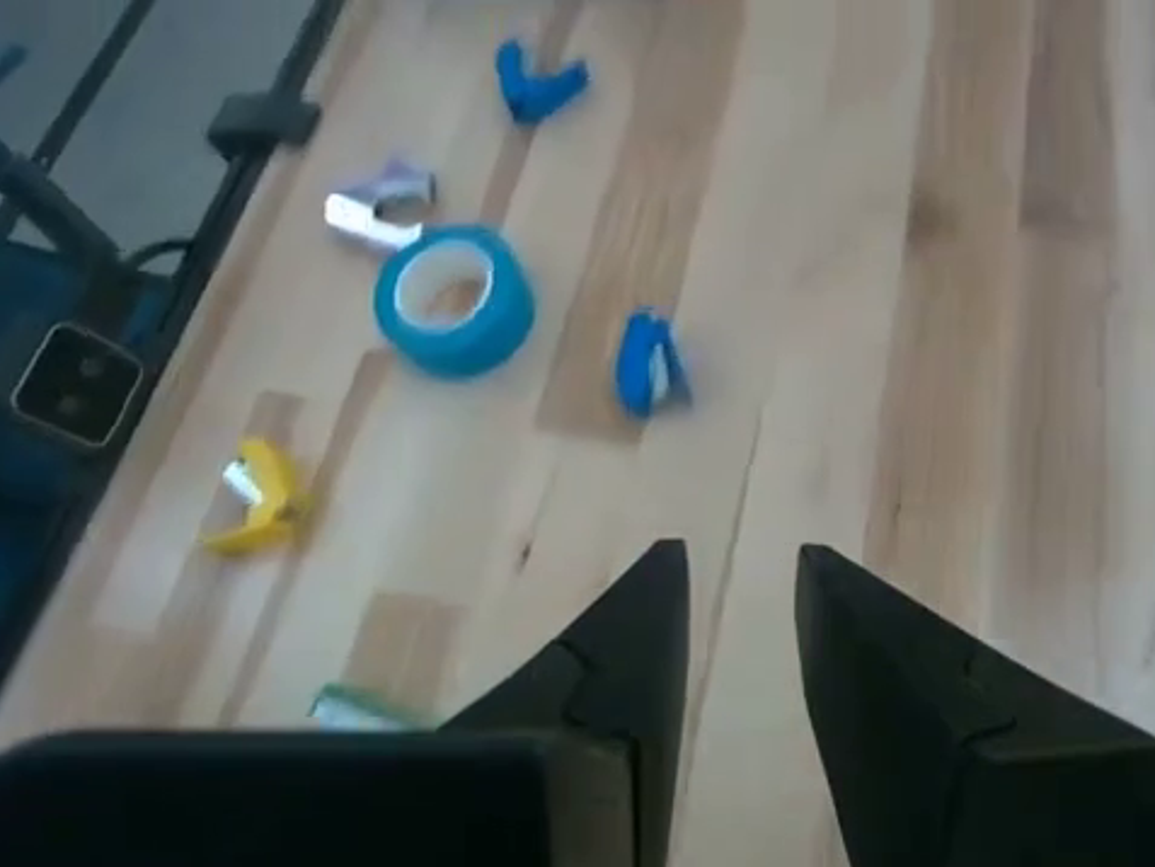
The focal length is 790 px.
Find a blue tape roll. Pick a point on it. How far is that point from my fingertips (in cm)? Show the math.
Where the fingertips would meet: at (745, 572), depth: about 10.9 cm
Blue tape roll: at (456, 342), depth: about 31.3 cm
Forward = object depth - fingertip depth = 31.3 - 10.9 = 20.4 cm
Right of the fingertips: about -9.5 cm
Down from the fingertips: about -5.6 cm
Total distance = sqrt(forward^2 + right^2 + down^2) = sqrt(20.4^2 + (-9.5)^2 + (-5.6)^2) = 23.2 cm
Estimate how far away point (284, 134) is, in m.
0.401
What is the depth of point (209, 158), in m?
0.416
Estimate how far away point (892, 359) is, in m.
0.302
